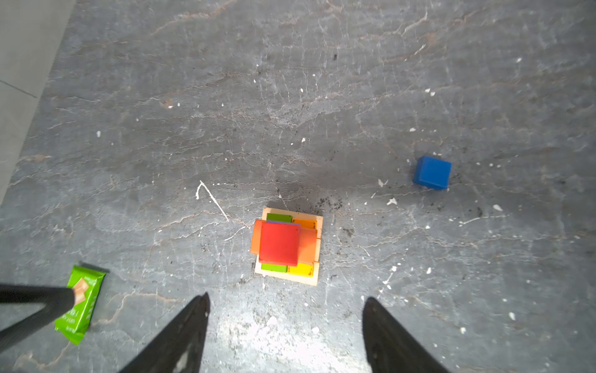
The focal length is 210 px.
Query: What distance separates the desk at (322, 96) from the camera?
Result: 28.9 cm
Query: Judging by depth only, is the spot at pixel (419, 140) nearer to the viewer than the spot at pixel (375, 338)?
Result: no
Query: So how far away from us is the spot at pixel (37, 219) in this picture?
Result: 33.2 cm
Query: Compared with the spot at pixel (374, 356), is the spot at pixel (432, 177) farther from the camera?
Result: yes
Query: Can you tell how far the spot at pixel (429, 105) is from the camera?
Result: 26.5 cm
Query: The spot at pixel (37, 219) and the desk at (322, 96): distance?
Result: 47.7 cm
